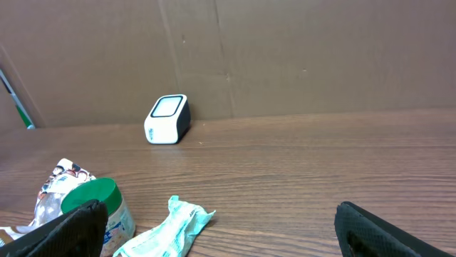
> To approach the small jar at (100, 189) from its side facing toward the gripper, should you come in from the right or left, in the camera's view?
[a] left
[b] right
b
> From the camera's view, to sweep the green packet at (165, 241) away from the gripper, do you sweep to the right?
[a] no
[b] yes
a
> If the camera wanted to lean toward the small jar at (100, 189), which way would it lean, right or left?
[a] right
[b] left
b
> Is the green packet at (165, 241) inside a full-height crop that spans from the image's left edge to the gripper?
[a] no
[b] yes
b
